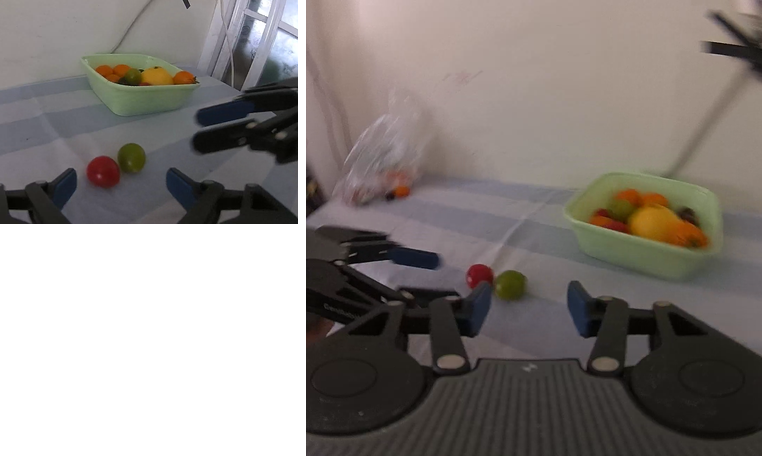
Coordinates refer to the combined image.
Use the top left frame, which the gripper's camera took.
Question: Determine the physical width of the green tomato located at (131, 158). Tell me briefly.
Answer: Approximately 0.03 m.

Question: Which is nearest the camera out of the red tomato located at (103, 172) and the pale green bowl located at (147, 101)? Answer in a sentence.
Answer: The red tomato is nearer the lens.

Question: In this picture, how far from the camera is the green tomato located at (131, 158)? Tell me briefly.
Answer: Approximately 0.19 m.

